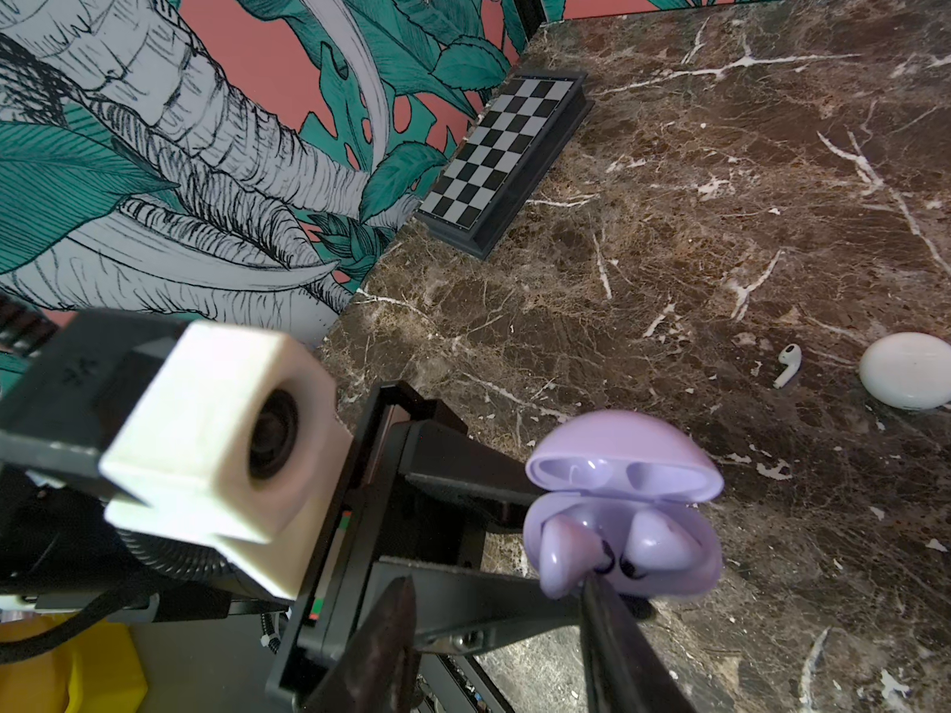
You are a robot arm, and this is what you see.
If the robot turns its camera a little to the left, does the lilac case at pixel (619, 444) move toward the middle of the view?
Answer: no
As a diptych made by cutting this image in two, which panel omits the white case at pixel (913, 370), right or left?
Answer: left
